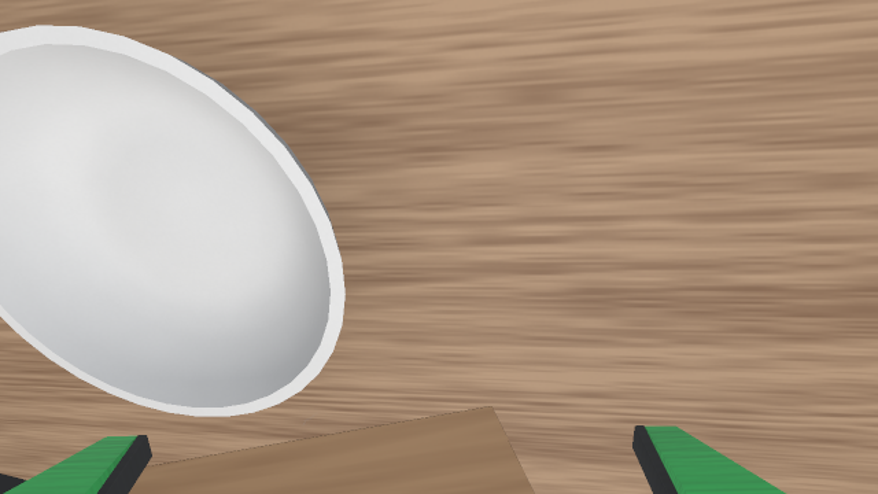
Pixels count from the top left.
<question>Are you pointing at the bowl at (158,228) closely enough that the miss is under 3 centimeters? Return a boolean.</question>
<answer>False</answer>
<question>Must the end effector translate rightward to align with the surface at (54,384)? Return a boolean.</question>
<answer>False</answer>
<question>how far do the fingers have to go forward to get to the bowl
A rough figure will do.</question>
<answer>4 centimeters</answer>
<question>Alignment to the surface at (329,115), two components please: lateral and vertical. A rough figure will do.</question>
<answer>Left 1 centimeter; up 5 centimeters</answer>
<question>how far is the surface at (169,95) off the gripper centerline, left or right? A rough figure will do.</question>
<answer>Left 5 centimeters</answer>
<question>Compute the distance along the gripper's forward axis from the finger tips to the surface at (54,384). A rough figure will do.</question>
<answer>7 centimeters</answer>
